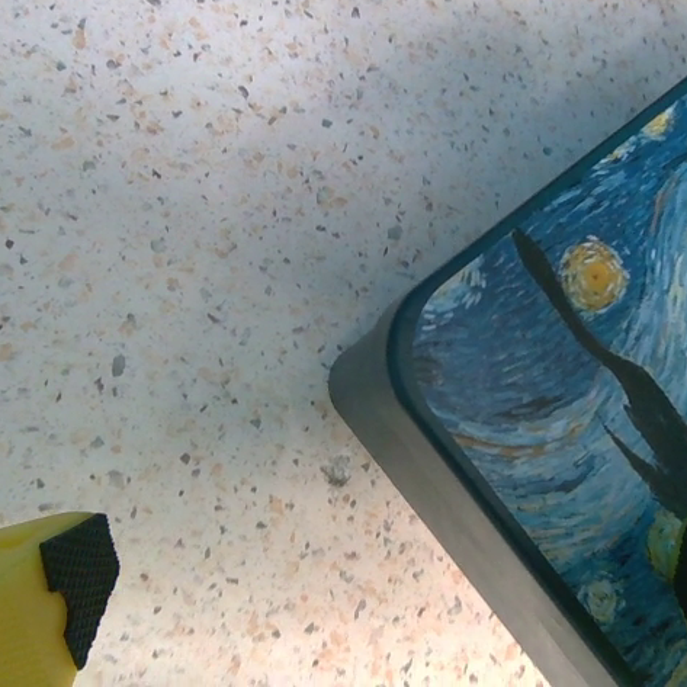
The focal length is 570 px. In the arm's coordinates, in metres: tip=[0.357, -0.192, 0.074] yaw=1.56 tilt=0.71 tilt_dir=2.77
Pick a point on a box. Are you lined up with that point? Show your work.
Box: at (642, 355)
Where the gripper would land if lowered straight down: (322, 504)
Error right in the image ≈ 0.042 m
Error up in the image ≈ 0.031 m
Image right, in the arm's axes = (cos(yaw), sin(yaw)) = (cos(1.56), sin(1.56)) = (0.011, 1.000)
Image up, in the arm's axes = (-sin(yaw), cos(yaw)) = (-1.000, 0.011)
Move = error right × image right + error up × image up = 0.042 × (0.011, 1.000) + 0.031 × (-1.000, 0.011) = (-0.031, 0.042) m
Target = tip + move = (0.357, -0.192) + (-0.031, 0.042) = (0.326, -0.150) m
Length of the move = √((-0.031)² + 0.042²) = 0.052 m
Lined up (within 0.02 m)? 0.052 ≥ 0.02, so no
